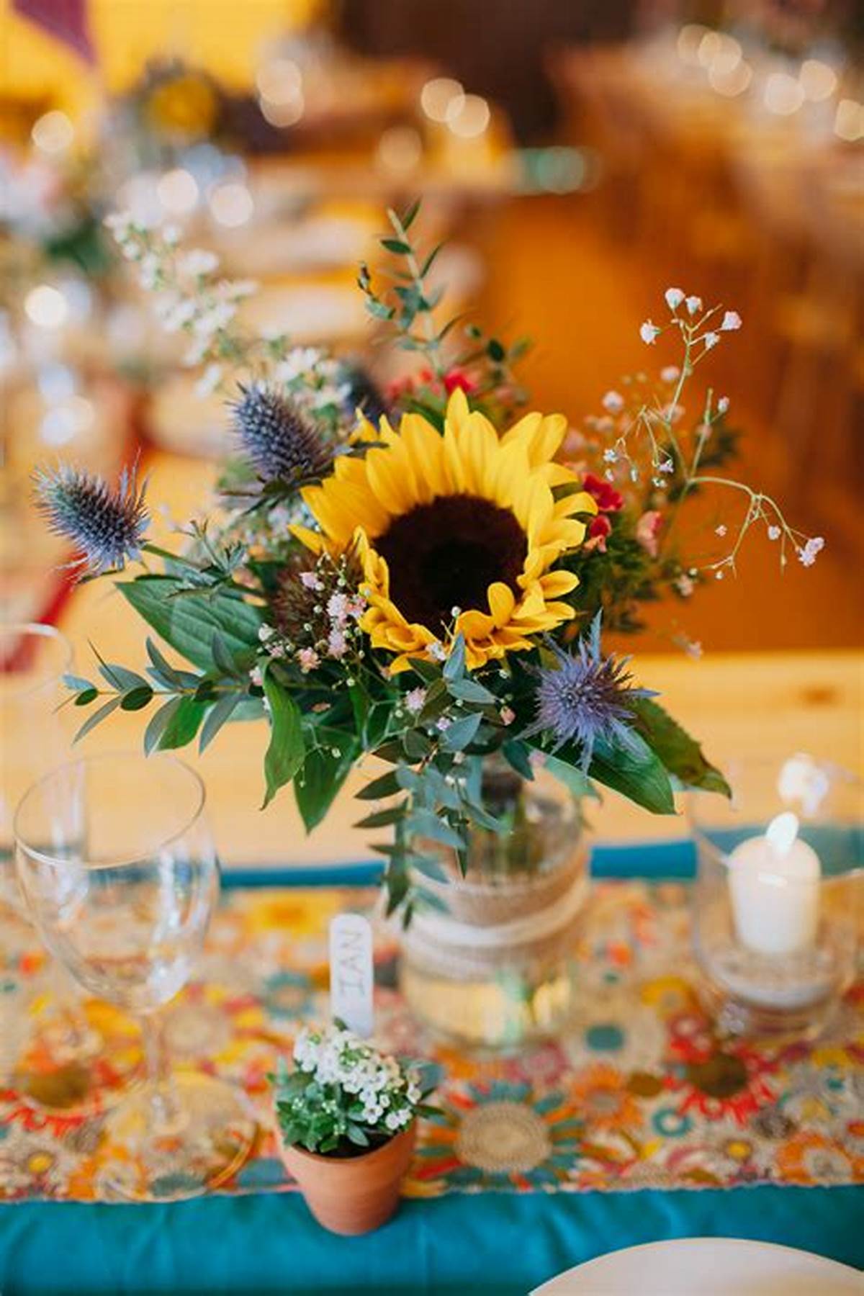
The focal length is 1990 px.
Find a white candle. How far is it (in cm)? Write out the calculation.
Pixel: (775, 889)
Opposite edges: (775, 952), (779, 814)
Size in the image = sqrt((779 - 775)^2 + (952 - 814)^2) = 138 px
Physical size ≈ 6.0 cm
Distance from the camera = focal length * physical size / size in the image = 1990 * 6.0 / 138 = 86.5 cm
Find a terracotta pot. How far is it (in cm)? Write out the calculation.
Pixel: (353, 1184)
Opposite edges: (303, 1192), (405, 1172)
Size in the image = sqrt((405 - 303)^2 + (1192 - 1172)^2) = 104 px
Physical size ≈ 4.0 cm
Distance from the camera = focal length * physical size / size in the image = 1990 * 4.0 / 104 = 76.5 cm
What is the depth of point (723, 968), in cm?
88.6
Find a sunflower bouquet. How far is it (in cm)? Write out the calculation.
Pixel: (412, 561)
Opposite edges: (37, 484), (807, 561)
Size in the image = sqrt((807 - 37)^2 + (561 - 484)^2) = 774 px
Physical size ≈ 29.6 cm
Distance from the camera = focal length * physical size / size in the image = 1990 * 29.6 / 774 = 76.1 cm
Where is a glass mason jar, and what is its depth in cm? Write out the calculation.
Pixel: (502, 921)
Opposite edges: (465, 1046), (543, 774)
Size in the image = sqrt((543 - 465)^2 + (1046 - 774)^2) = 283 px
Physical size ≈ 12.1 cm
Distance from the camera = focal length * physical size / size in the image = 1990 * 12.1 / 283 = 85.1 cm
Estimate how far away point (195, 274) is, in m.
0.828
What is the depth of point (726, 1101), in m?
0.857
